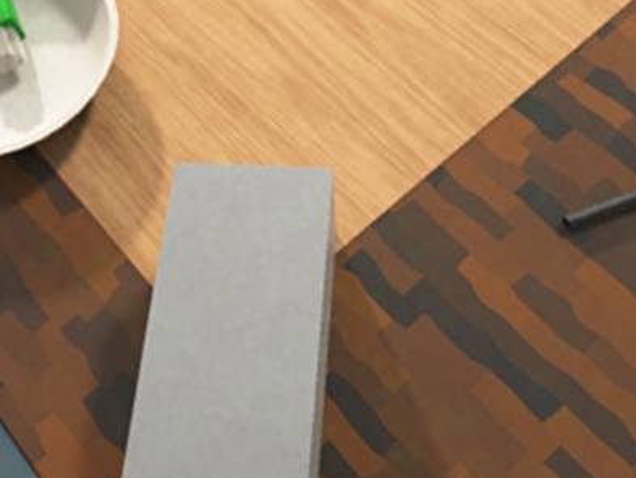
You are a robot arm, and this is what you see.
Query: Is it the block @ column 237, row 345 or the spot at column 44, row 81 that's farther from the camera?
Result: The spot at column 44, row 81 is the farther one.
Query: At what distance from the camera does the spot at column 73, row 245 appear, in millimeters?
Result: Maybe 256 mm.
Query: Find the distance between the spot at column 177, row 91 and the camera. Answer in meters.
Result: The spot at column 177, row 91 sits about 0.279 m away.
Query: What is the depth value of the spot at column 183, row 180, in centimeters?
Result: That's 21.0 cm.
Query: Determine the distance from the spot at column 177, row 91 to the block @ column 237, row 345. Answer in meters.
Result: I get 0.130 m.
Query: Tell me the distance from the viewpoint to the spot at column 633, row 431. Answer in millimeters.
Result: Depth: 223 mm.
